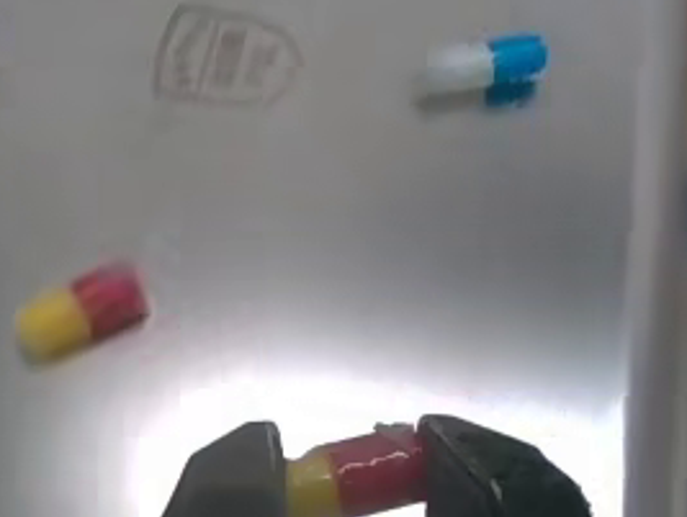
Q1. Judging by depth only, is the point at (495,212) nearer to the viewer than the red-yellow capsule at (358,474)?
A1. no

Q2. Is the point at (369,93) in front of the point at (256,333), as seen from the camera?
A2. no

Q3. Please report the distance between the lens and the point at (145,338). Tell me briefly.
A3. 15.3 cm or so.

